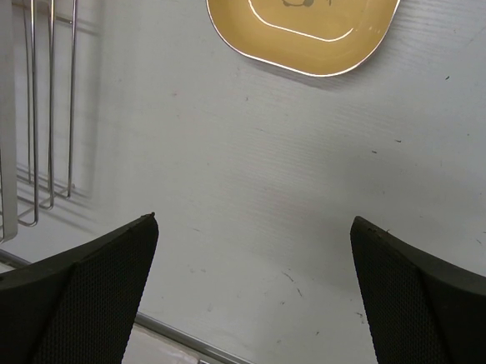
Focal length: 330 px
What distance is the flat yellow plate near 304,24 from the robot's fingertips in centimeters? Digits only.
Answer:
19.7
